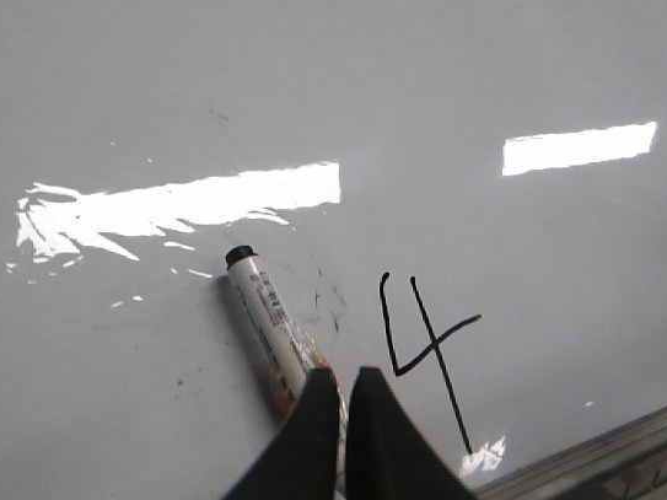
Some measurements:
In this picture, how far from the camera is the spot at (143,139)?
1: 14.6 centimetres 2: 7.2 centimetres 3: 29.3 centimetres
3

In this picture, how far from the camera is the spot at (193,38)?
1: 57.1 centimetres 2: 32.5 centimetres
2

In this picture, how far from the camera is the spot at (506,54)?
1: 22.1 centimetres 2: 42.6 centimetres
2

